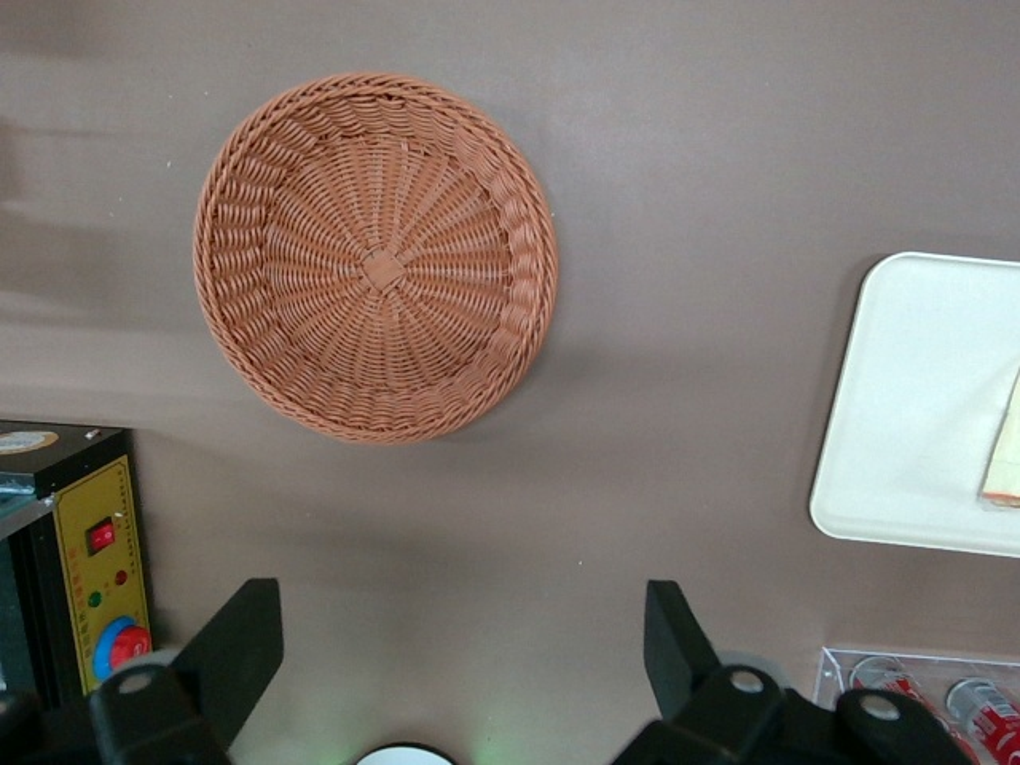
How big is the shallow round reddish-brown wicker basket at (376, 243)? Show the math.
True size: about 28.7 cm
Edges: (376, 74), (376, 442)
Size in the image = 442 - 74 = 368 px
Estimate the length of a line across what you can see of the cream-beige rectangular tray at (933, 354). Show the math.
True size: about 26.9 cm
Edges: (913, 545), (944, 255)
Size in the image = sqrt((944 - 913)^2 + (545 - 255)^2) = 292 px
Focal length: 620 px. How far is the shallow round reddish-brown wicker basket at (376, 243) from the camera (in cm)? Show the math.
Depth = focal length * true size / size in the image = 620 * 28.7 / 368 = 48.4 cm
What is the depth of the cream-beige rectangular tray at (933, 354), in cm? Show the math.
Depth = focal length * true size / size in the image = 620 * 26.9 / 292 = 57.1 cm
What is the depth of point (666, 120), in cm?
50.0
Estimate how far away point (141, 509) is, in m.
0.625
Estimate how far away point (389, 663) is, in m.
0.658
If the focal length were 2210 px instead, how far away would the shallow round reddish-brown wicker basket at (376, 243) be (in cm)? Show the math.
Depth = focal length * true size / size in the image = 2210 * 28.7 / 368 = 172.4 cm
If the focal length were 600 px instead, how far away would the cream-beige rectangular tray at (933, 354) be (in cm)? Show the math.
Depth = focal length * true size / size in the image = 600 * 26.9 / 292 = 55.3 cm
